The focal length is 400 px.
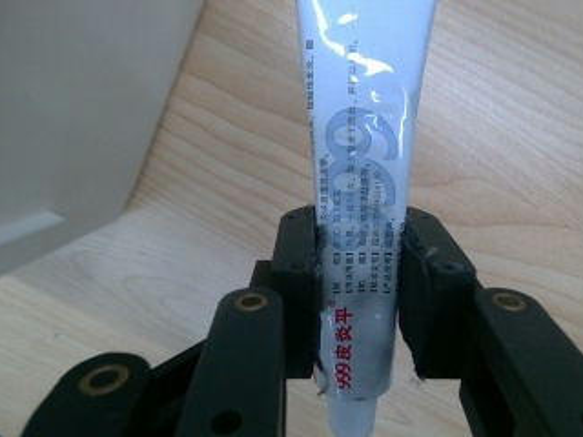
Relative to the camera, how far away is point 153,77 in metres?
0.169

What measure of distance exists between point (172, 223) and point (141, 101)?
2.37 inches

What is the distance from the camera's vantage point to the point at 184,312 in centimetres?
21.1

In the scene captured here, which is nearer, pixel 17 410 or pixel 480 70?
pixel 480 70

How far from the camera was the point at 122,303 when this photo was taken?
213 mm

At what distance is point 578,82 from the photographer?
0.546 feet

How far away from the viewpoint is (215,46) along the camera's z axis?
0.180 meters

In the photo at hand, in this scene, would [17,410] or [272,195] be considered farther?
[17,410]

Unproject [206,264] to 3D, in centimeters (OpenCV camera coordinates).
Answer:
(-4.2, 2.3, 20.4)

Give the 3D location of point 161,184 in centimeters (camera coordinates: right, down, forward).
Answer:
(-6.2, -1.6, 19.7)

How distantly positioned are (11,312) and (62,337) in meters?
0.029

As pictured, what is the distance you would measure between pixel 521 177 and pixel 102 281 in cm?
21.4

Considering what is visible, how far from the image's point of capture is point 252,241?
19.8 centimetres

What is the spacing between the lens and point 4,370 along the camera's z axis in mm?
229

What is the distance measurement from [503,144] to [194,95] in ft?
0.476

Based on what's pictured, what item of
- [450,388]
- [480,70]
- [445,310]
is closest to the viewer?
[445,310]

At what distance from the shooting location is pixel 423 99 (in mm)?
175

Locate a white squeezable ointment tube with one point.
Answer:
(363, 164)
